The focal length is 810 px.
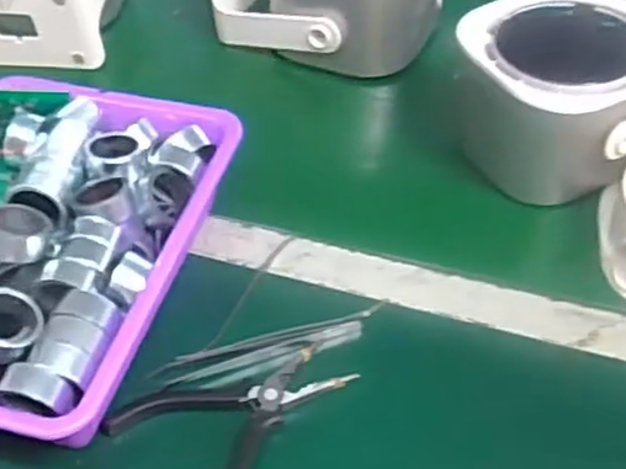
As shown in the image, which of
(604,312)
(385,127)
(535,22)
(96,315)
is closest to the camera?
(96,315)

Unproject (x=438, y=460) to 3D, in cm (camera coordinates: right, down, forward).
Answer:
(7.5, 13.6, 47.2)

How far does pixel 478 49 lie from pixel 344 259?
18.4 centimetres

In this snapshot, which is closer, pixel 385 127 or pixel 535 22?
pixel 535 22

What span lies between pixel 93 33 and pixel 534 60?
384 millimetres

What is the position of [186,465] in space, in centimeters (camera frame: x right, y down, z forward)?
(-7.5, 13.8, 47.1)

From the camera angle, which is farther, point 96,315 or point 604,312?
point 604,312

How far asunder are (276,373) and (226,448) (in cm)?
6.0

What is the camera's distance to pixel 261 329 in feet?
1.764

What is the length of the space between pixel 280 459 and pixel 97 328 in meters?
0.131

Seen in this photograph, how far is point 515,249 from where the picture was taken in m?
0.706

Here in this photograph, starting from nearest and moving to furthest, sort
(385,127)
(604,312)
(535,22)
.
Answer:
(604,312)
(535,22)
(385,127)

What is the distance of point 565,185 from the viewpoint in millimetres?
634

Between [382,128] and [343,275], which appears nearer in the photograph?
[343,275]

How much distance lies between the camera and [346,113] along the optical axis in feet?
2.676

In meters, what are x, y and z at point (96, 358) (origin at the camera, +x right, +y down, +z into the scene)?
(-0.122, 0.071, 0.454)

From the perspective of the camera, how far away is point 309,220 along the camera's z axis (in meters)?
0.862

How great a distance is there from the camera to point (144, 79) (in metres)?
0.849

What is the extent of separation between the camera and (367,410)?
495 millimetres

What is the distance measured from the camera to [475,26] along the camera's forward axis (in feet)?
2.109

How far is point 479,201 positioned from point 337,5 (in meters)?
0.211

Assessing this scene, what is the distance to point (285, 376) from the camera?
0.510m

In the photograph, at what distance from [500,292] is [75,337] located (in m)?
0.294
